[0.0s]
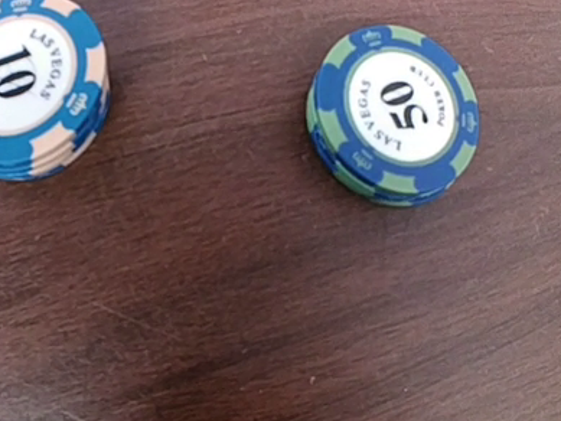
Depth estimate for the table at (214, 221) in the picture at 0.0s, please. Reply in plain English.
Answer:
Estimated at 0.109 metres.
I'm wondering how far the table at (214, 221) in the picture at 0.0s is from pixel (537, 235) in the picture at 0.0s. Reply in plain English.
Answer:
Around 0.087 metres.
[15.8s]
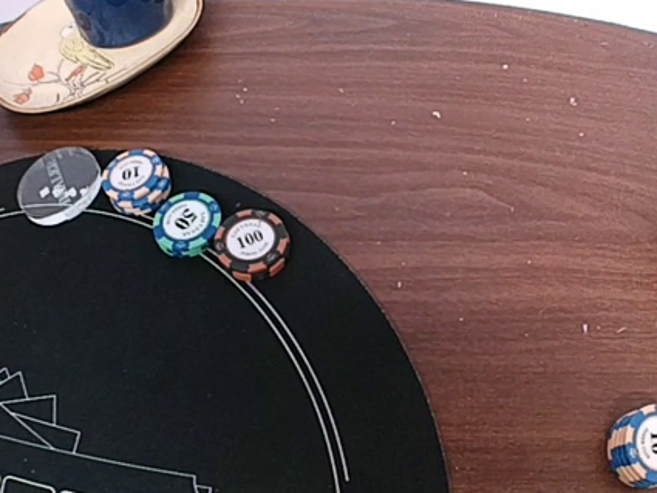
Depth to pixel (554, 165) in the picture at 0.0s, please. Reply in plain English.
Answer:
Roughly 0.127 metres from the viewpoint.
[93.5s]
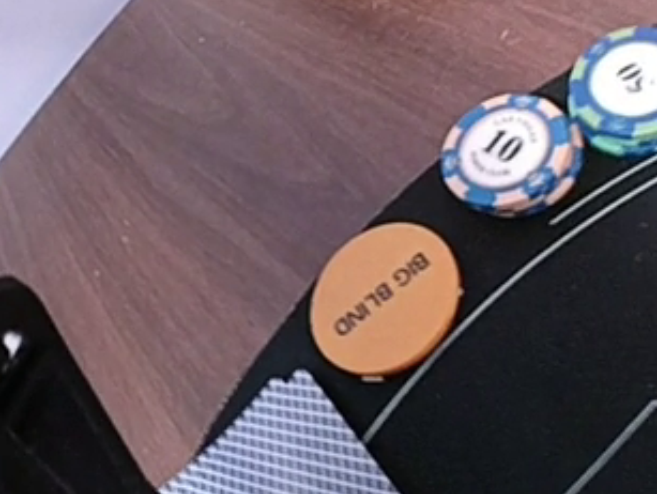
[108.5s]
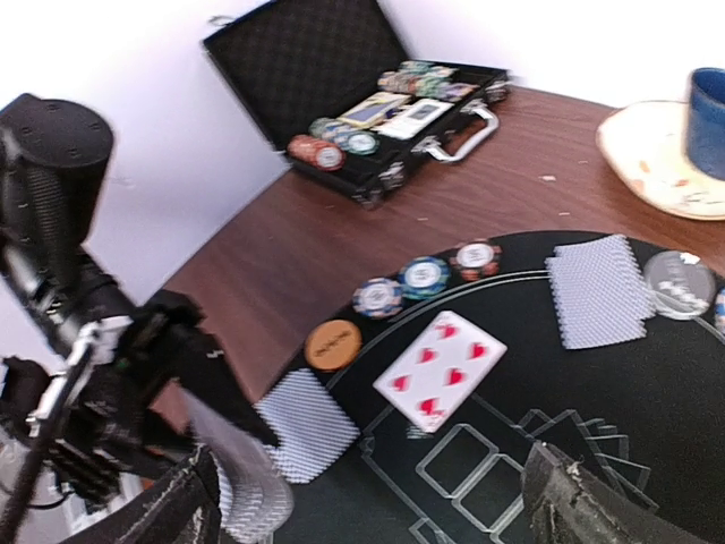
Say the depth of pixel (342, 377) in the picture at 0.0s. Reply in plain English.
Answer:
0.109 metres from the camera.
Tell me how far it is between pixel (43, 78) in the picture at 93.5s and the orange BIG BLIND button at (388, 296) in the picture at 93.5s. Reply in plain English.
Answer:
Around 0.360 metres.
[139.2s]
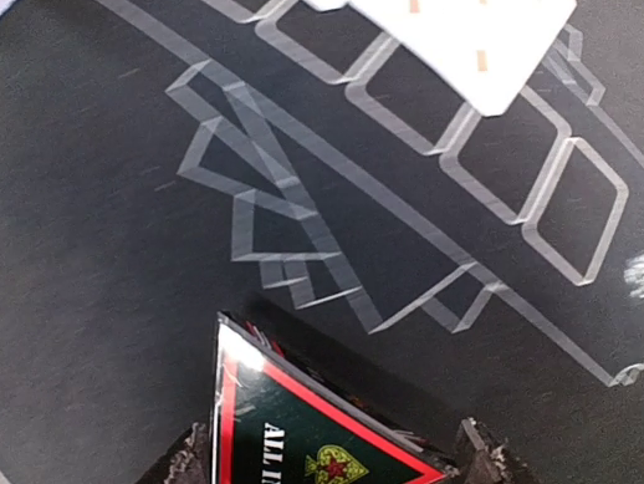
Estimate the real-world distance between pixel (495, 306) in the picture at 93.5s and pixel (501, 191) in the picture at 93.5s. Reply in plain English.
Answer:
I get 0.032 metres.
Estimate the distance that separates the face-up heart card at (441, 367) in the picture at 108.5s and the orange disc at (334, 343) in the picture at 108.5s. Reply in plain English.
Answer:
0.097 metres or so.
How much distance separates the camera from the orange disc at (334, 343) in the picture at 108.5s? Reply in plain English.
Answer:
Depth: 0.328 metres.
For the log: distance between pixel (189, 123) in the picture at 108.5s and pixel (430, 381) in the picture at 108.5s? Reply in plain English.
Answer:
Roughly 0.477 metres in a straight line.
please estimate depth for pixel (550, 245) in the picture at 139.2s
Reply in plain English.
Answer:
Around 0.126 metres.
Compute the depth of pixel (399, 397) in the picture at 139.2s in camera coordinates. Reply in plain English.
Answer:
The depth is 0.113 metres.
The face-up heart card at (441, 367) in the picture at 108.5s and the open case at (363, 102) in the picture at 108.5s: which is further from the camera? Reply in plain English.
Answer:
That would be the open case.
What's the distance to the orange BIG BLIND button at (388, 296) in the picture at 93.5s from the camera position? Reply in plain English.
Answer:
Somewhere near 0.213 metres.
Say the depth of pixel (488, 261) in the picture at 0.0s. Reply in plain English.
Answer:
0.119 metres from the camera.
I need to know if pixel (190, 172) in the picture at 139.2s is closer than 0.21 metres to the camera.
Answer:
yes
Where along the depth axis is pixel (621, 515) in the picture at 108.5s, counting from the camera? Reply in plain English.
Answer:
Depth: 0.052 metres.
